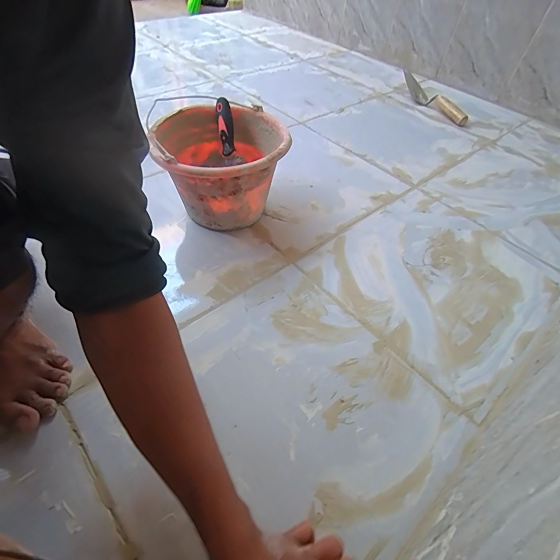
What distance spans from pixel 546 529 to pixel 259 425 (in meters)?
0.294

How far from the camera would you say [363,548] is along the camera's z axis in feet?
1.154

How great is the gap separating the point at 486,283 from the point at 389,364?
0.265m

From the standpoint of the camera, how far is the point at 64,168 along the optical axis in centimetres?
21.6

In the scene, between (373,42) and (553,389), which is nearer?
(553,389)

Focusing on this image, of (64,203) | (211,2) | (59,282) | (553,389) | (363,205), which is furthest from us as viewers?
(211,2)

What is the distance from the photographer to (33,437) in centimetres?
40.1

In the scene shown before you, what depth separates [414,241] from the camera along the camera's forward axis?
666mm

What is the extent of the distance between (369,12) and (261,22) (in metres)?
0.627

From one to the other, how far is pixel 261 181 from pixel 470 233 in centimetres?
44.3

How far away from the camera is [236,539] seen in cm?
26.8

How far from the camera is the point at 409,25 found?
4.133 ft

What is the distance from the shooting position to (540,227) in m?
0.719

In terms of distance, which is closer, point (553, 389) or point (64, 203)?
point (64, 203)

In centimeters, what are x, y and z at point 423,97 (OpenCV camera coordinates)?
(47.6, -60.5, 110.4)

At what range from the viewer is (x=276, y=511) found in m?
0.368

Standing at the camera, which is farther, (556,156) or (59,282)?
(556,156)

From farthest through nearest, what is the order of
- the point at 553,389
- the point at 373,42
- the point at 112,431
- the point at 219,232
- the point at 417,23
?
the point at 373,42, the point at 417,23, the point at 219,232, the point at 112,431, the point at 553,389

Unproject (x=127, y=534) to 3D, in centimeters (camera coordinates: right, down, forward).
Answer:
(-16.0, 26.6, 34.7)

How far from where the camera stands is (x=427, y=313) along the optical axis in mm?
550

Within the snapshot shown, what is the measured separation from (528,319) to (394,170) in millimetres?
455

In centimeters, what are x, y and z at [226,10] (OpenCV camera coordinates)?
(-30.5, -152.0, 187.7)

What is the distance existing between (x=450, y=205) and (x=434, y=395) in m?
0.473
